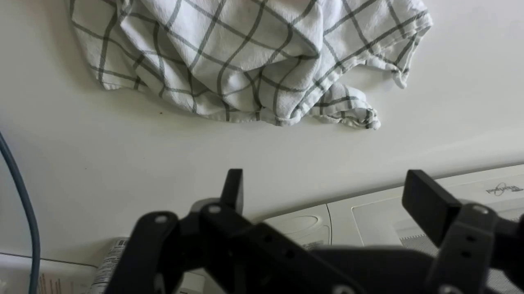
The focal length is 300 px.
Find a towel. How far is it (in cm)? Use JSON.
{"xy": [244, 59], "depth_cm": 29.3}
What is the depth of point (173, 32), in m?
0.290
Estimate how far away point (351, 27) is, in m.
0.322
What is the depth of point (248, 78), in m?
0.313
